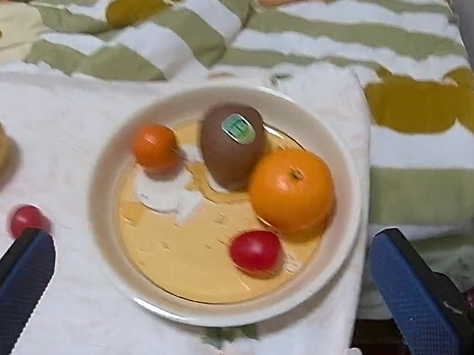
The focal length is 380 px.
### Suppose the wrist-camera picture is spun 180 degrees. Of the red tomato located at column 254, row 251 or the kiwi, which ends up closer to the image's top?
The red tomato.

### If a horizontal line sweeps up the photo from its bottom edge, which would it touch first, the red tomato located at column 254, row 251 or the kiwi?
The red tomato.

